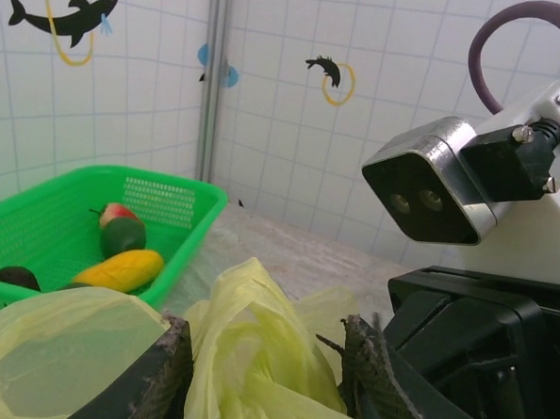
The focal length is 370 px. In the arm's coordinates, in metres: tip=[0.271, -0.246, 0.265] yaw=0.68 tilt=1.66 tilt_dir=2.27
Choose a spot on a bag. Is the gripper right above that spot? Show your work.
Bag: at (255, 362)
Spot straight below the gripper: (262, 366)
Error right in the picture ≈ -0.002 m
Error up in the picture ≈ 0.002 m
Picture right, in the arm's axes = (cos(yaw), sin(yaw)) = (cos(0.68), sin(0.68)) = (0.778, 0.629)
Picture up, in the arm's axes = (-sin(yaw), cos(yaw)) = (-0.629, 0.778)
Move = error right · picture right + error up · picture up = -0.002 · (0.778, 0.629) + 0.002 · (-0.629, 0.778) = (-0.003, 0.000) m
Goal = tip + move = (0.271, -0.246) + (-0.003, 0.000) = (0.268, -0.246) m
Distance to move = √((-0.003)² + 0.000²) = 0.003 m
Lined up (within 0.02 m)? 0.003 < 0.02, so yes
